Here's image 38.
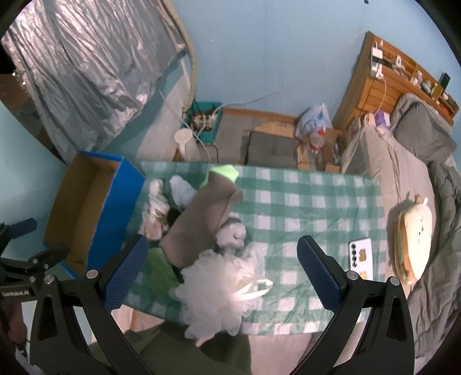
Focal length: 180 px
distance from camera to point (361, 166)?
Maybe 759 millimeters.
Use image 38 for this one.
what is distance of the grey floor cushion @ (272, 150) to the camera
It's about 966 millimeters away.
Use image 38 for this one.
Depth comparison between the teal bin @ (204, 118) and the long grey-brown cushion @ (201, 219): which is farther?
The teal bin.
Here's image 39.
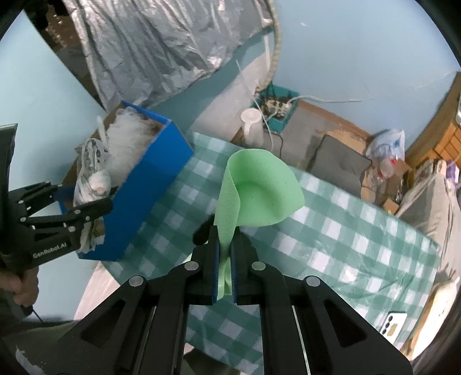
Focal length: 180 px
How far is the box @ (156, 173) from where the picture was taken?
I'd estimate 306 millimeters.
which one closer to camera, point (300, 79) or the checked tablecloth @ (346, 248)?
The checked tablecloth @ (346, 248), by the look of it.
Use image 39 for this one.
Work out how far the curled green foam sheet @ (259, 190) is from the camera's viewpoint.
Maybe 147 millimeters.
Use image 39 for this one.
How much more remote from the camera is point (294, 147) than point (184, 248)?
Around 793 millimeters, I think.
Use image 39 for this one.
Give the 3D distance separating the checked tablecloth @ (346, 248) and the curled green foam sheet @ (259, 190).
I get 228 millimeters.
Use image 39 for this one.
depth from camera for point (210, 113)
I'd estimate 862 millimeters.
